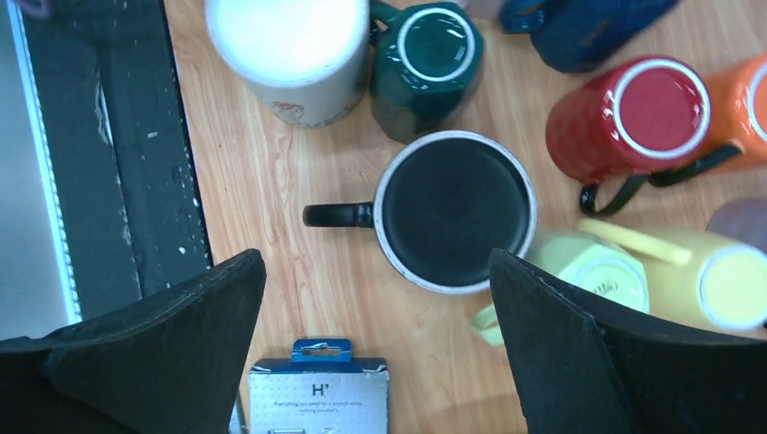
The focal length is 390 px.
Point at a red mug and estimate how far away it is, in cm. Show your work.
Pixel: (627, 124)
Endpoints: (600, 75), (656, 170)
Apparent size = √((656 - 600)² + (170 - 75)²) = 110 px
True size ≈ 8.0 cm
Distance = focal length · true size / apparent size = 390 · 8.0 / 110 = 28.4 cm
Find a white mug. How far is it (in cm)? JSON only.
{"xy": [291, 42], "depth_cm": 23.3}
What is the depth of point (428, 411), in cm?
35.1
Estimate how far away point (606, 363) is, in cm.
7.5
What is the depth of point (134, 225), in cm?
34.1
